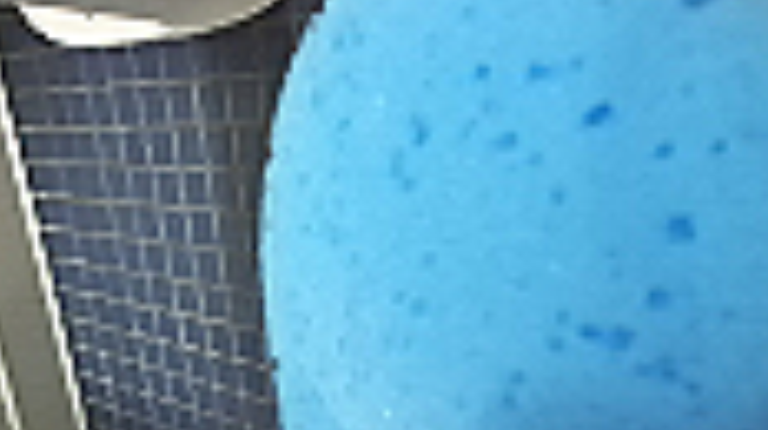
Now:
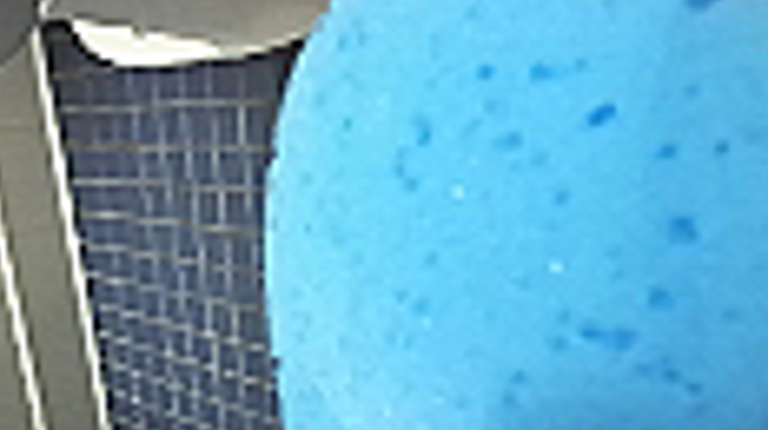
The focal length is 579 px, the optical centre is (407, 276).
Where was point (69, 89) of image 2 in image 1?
[17, 69]
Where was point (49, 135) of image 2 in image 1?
[1, 116]
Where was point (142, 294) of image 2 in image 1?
[104, 274]
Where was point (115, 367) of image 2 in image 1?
[81, 347]
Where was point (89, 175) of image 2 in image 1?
[43, 155]
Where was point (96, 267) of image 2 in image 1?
[56, 249]
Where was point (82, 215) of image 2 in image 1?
[42, 199]
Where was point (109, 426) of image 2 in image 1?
[82, 407]
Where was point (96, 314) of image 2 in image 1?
[59, 295]
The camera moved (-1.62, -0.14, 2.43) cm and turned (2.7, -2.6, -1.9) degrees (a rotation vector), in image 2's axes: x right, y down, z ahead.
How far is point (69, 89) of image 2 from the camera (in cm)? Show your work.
Match in image 1: (17, 69)
Lens distortion: small
Without the rotation = (17, 69) rotated by (-2.7, 2.6, 1.9) degrees = (66, 93)
Parallax in y = 93 - 89 = 4 px, too small to triangulate
Depth by eye ≈ 85.3 cm
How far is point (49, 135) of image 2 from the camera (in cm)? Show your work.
Match in image 1: (1, 116)
Lens distortion: small
Without the rotation = (1, 116) rotated by (-2.7, 2.6, 1.9) degrees = (48, 137)
Parallax in y = 137 - 135 = 2 px, too small to triangulate
Depth by eye ≈ 90.0 cm
